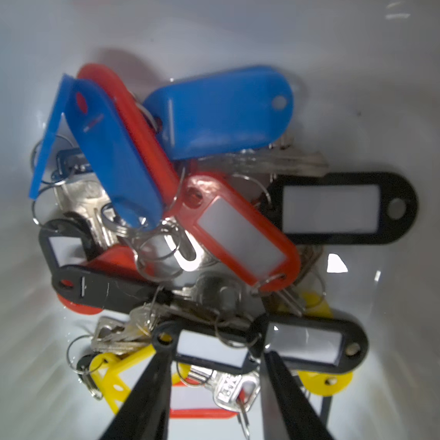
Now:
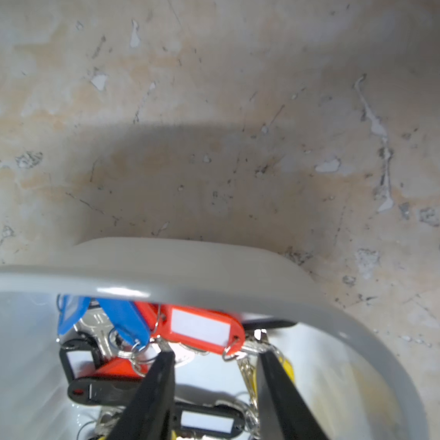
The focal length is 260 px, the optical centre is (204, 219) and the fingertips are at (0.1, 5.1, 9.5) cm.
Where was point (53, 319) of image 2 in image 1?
[26, 182]
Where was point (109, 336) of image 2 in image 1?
[104, 212]
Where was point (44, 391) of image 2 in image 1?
[19, 283]
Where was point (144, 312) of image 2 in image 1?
[156, 172]
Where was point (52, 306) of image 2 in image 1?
[24, 168]
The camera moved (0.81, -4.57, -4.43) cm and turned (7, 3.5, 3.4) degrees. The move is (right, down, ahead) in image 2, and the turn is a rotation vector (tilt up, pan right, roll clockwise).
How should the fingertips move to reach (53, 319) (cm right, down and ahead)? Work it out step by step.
Match in image 1: (26, 182)
Lens distortion: small, but non-square pixels can throw off triangulation
Depth ≈ 14.1 cm
Right of the camera ≈ -8.3 cm
Down from the camera ≈ 5.1 cm
Offset = (right, down, depth) − fingertips = (-8.3, 5.1, 14.1) − (0.1, 5.1, 9.5) = (-8.4, 0.0, 4.6) cm
Between the fingers? no
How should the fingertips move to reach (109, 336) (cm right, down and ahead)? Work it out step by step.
Match in image 1: (104, 212)
Lens distortion: small, but non-square pixels can throw off triangulation
Depth ≈ 13.5 cm
Right of the camera ≈ -5.0 cm
Down from the camera ≈ 5.7 cm
Offset = (right, down, depth) − fingertips = (-5.0, 5.7, 13.5) − (0.1, 5.1, 9.5) = (-5.1, 0.6, 4.0) cm
Between the fingers? no
